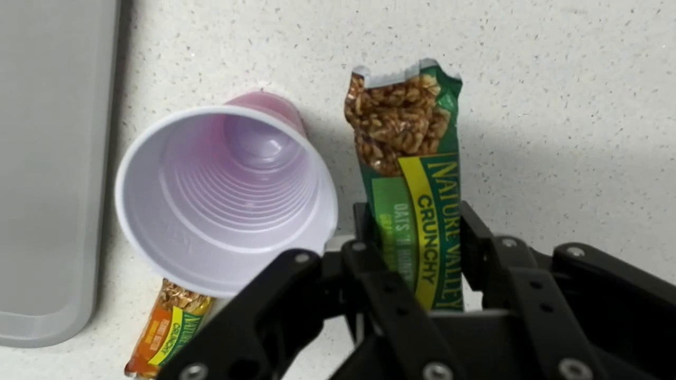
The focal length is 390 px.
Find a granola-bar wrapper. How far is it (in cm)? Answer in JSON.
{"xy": [402, 103], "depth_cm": 13.9}
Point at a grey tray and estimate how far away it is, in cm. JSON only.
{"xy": [57, 32], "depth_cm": 23.3}
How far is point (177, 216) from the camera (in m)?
0.193
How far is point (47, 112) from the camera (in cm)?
25.1
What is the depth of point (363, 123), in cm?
14.2
